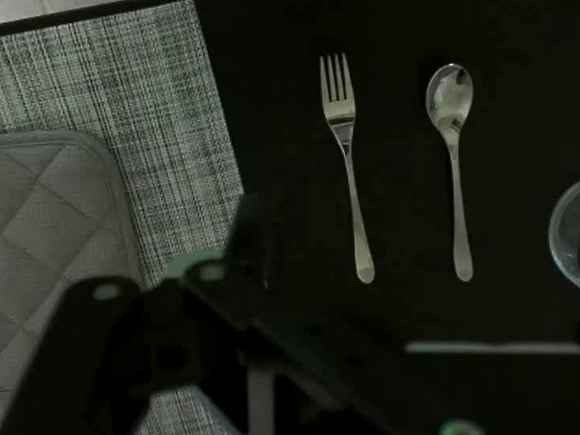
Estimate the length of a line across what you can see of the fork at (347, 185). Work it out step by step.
Real span ≈ 17.5 cm
Opposite edges: (332, 54), (359, 278)
Span in pixels = √((359 - 332)² + (278 - 54)²) = 226 px
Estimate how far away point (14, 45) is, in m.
0.39
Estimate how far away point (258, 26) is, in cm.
39.7
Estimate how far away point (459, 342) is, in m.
0.48
